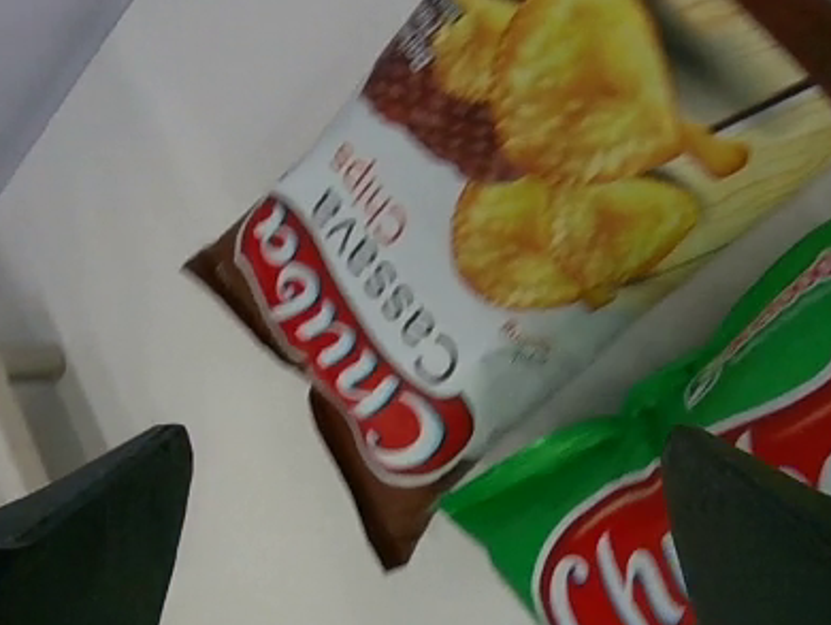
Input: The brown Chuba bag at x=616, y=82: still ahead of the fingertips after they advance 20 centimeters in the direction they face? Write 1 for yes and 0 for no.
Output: 0
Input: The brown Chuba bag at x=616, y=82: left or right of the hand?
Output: right
